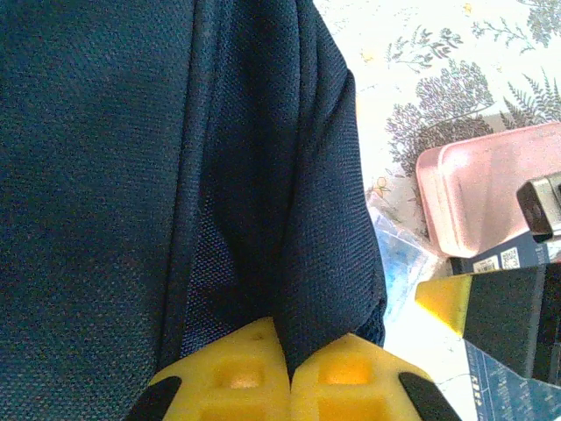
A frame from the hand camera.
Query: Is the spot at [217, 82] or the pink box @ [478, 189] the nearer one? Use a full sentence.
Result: Between the spot at [217, 82] and the pink box @ [478, 189], the one closer to the camera is the spot at [217, 82].
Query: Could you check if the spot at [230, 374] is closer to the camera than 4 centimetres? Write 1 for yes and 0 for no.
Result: 0
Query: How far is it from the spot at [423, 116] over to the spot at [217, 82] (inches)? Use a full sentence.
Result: Taking depth into account, the spot at [423, 116] and the spot at [217, 82] are 9.5 inches apart.
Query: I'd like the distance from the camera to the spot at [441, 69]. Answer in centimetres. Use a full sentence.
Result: The spot at [441, 69] lies at roughly 29.9 centimetres from the camera.
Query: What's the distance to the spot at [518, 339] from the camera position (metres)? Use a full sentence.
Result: Relative to the camera, the spot at [518, 339] sits at a depth of 0.177 metres.
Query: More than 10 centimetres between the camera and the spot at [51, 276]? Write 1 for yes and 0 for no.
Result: 0
